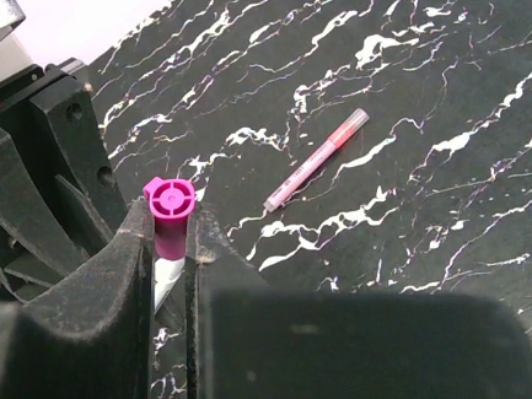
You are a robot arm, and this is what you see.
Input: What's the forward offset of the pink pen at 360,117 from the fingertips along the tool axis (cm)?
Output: 23.5
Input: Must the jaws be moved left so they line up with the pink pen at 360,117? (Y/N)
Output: N
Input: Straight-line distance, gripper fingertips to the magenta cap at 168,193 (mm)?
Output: 16
